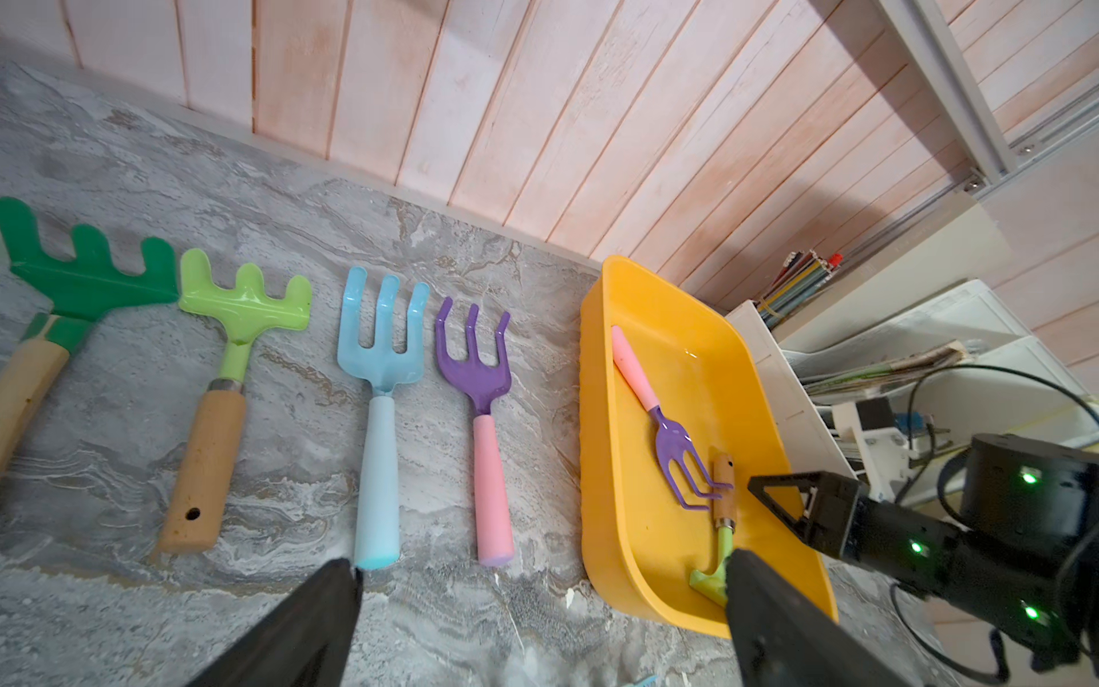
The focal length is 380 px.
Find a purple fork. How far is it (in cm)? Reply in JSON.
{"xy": [478, 380], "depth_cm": 33.9}
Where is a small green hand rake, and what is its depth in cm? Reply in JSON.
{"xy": [246, 311], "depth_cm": 26.2}
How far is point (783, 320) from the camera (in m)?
0.522
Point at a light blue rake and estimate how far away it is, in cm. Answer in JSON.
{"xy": [387, 368], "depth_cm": 29.9}
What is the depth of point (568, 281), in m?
0.497
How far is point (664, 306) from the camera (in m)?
0.498
